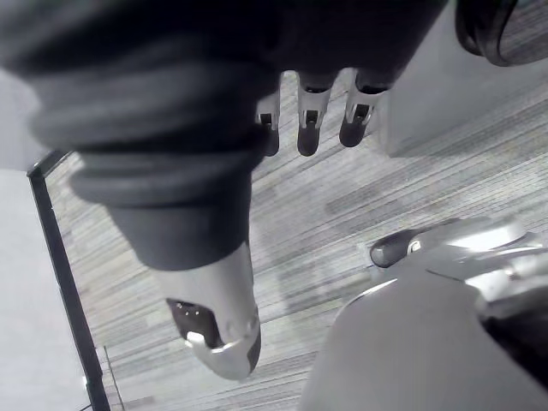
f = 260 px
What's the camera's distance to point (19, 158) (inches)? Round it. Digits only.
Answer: 35
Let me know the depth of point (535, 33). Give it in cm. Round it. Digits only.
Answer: 22
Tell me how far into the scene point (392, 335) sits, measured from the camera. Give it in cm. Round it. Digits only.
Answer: 16
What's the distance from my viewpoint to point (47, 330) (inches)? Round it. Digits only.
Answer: 33
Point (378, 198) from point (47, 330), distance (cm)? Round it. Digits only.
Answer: 109
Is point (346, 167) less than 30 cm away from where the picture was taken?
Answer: No.
